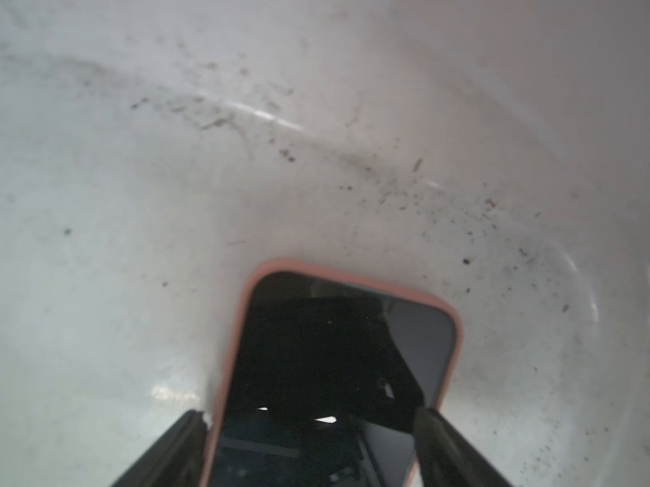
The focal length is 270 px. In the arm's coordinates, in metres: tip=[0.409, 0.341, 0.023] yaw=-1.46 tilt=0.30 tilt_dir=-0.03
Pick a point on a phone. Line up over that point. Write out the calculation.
Phone: at (332, 358)
Spot straight below the gripper: (314, 405)
Error right in the image: about 0.006 m
Error up in the image: about 0.017 m
Image right, in the arm's axes = (cos(yaw), sin(yaw)) = (cos(-1.46), sin(-1.46)) = (0.111, -0.994)
Image up, in the arm's axes = (-sin(yaw), cos(yaw)) = (0.994, 0.111)
Move = error right * image right + error up * image up = 0.006 * (0.111, -0.994) + 0.017 * (0.994, 0.111) = (0.018, -0.004) m
New position = tip + move = (0.409, 0.341) + (0.018, -0.004) = (0.427, 0.337) m
Length of the move = sqrt(0.018^2 + (-0.004)^2) = 0.018 m
Lined up already (within 0.02 m)? 0.018 < 0.02, so yes
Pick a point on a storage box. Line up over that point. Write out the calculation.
Storage box: at (139, 190)
Spot straight below the gripper: (314, 405)
Error right in the image: about -0.054 m
Error up in the image: about 0.070 m
Image right, in the arm's axes = (cos(yaw), sin(yaw)) = (cos(-1.46), sin(-1.46)) = (0.111, -0.994)
Image up, in the arm's axes = (-sin(yaw), cos(yaw)) = (0.994, 0.111)
Move = error right * image right + error up * image up = -0.054 * (0.111, -0.994) + 0.070 * (0.994, 0.111) = (0.064, 0.061) m
New position = tip + move = (0.409, 0.341) + (0.064, 0.061) = (0.473, 0.402) m
Length of the move = sqrt(0.064^2 + 0.061^2) = 0.088 m
Lined up already (within 0.02 m)? 0.088 >= 0.02, so no
